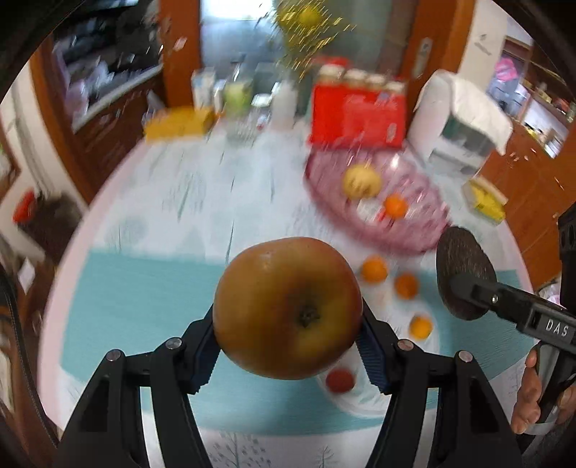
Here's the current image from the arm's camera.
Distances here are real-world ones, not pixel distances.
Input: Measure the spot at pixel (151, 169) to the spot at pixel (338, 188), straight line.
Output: ~403 mm
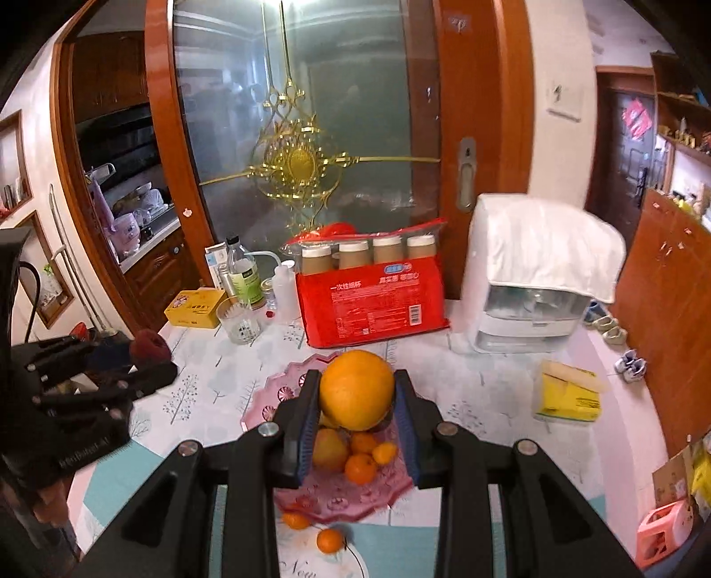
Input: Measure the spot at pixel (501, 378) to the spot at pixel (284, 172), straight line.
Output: ~626 mm
